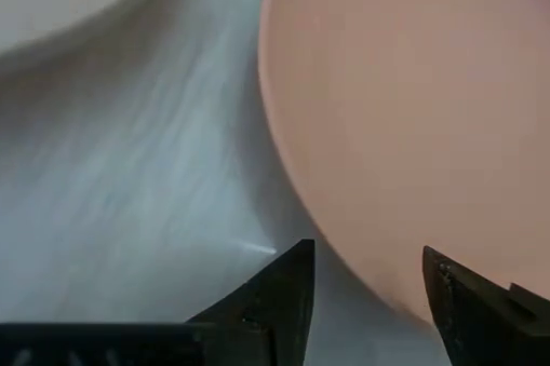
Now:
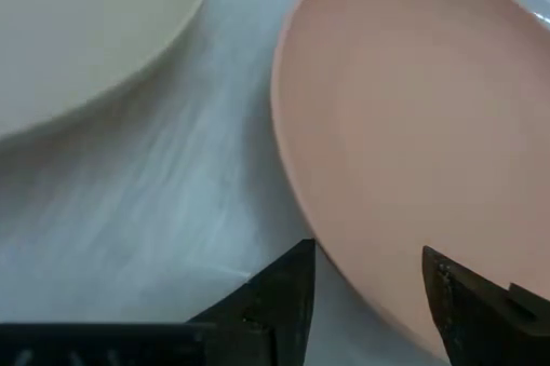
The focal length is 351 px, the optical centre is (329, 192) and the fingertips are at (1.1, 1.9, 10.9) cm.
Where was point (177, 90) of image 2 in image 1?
[175, 29]
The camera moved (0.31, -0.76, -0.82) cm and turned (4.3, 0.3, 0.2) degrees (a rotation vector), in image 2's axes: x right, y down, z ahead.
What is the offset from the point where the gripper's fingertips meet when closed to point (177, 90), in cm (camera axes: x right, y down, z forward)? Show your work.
In image 1: (175, 29)
Lens distortion: small
Corrected for the turn = (175, 29) rotated by (-4.3, -0.3, -0.2) degrees = (177, 60)
Disparity in y = 60 - 90 = -30 px
Pixels from centre = 60 - 192 = -132 px
Depth = (focal length * move down - pixels from centre * move ahead) / disparity = (351 * (-0.76) - (-132) * (-0.82)) / (-30) = (-266.76 - 108.24) / (-30) = -375 / (-30) = 12.5 cm
Right of the camera = (x - centre x) * depth / focal length = (177 - 329) * 12.5 / 351 = -5.4 cm
Down from the camera = (y - centre y) * depth / focal length = (90 - 192) * 12.5 / 351 = -3.6 cm
From the fingertips = (right, down, depth) - fingertips = (-5.4, -3.6, 12.5) - (1.1, 1.9, 10.9) = (-6.5, -5.5, 1.6) cm
Would closing now pinch that exact spot? no
